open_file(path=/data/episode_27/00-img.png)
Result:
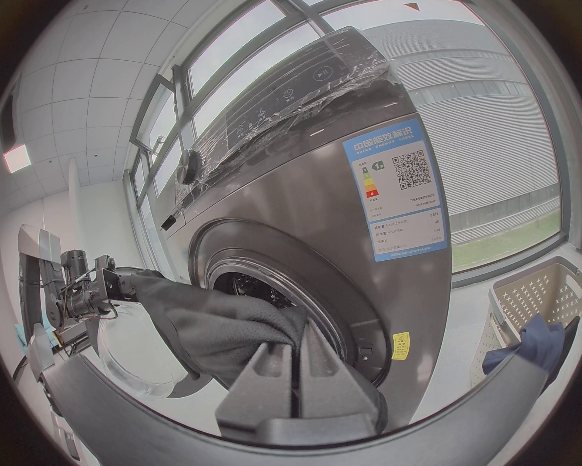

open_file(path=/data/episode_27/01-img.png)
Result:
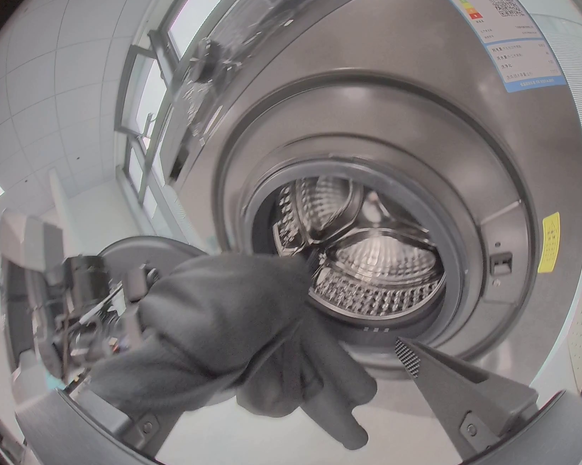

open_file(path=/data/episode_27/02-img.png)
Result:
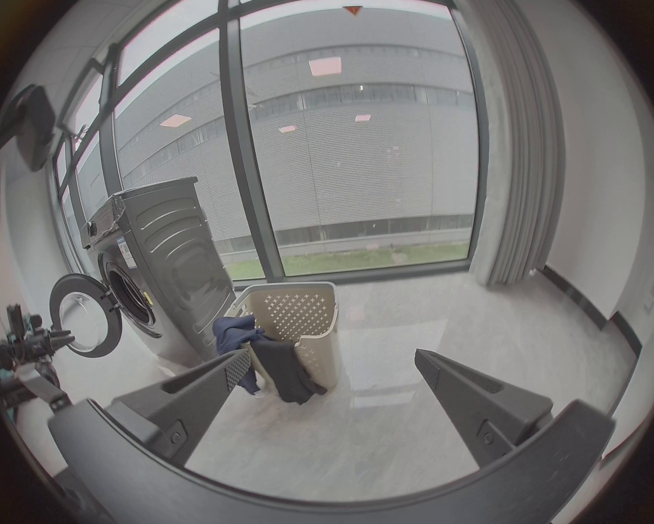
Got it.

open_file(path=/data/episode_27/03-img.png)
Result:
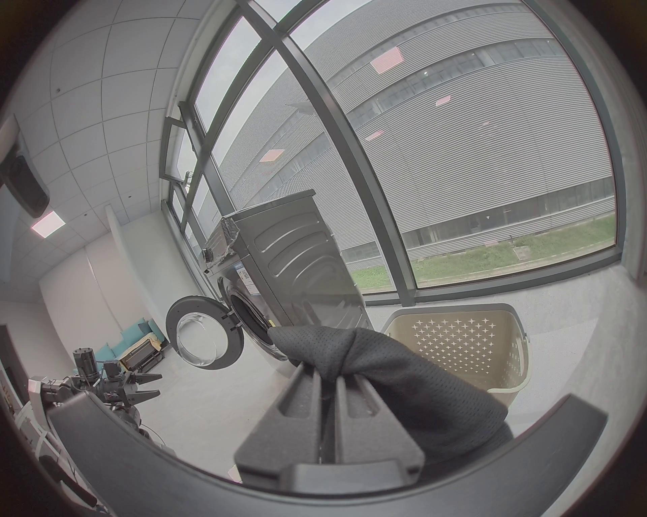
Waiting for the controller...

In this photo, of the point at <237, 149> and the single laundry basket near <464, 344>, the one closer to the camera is the single laundry basket near <464, 344>.
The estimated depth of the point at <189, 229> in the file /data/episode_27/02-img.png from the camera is 0.614 m.
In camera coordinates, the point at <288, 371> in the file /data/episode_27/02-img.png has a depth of 0.461 m.
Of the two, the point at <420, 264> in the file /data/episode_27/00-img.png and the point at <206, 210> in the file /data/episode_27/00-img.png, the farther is the point at <206, 210> in the file /data/episode_27/00-img.png.
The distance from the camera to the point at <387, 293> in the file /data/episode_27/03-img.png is 1.183 m.
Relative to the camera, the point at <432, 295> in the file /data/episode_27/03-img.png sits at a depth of 0.910 m.
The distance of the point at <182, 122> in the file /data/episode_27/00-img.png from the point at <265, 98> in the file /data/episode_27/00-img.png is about 1.803 m.
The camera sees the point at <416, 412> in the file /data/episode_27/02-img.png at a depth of 0.456 m.
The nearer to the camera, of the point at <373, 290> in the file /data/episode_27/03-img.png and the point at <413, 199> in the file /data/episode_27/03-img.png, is the point at <413, 199> in the file /data/episode_27/03-img.png.
